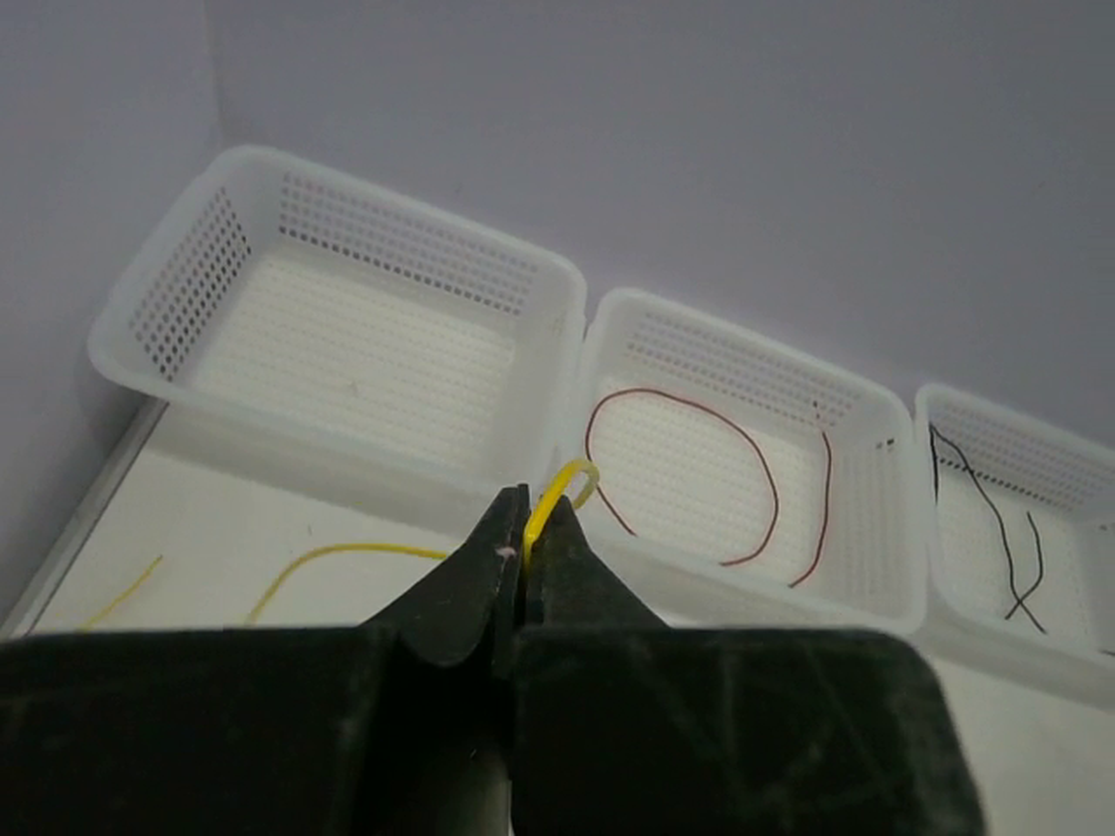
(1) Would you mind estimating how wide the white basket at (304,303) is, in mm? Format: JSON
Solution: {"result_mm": 346}
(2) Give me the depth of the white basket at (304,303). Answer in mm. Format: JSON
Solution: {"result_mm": 651}
